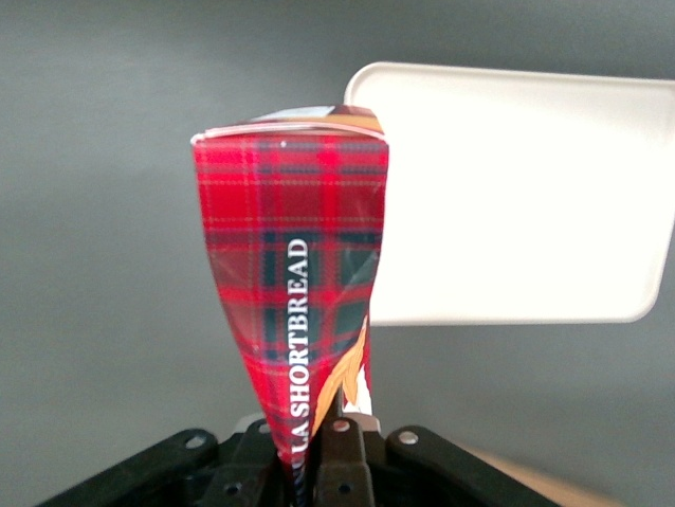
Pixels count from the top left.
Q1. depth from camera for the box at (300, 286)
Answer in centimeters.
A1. Its depth is about 9.0cm.

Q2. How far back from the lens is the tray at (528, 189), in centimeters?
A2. Around 43.1cm.

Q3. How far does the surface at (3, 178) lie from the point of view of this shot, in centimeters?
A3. I'd estimate 38.8cm.

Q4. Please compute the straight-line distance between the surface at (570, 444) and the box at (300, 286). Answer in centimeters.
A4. Just about 58.3cm.

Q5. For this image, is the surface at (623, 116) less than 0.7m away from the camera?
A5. yes

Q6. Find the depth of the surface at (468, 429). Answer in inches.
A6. About 19.8in.

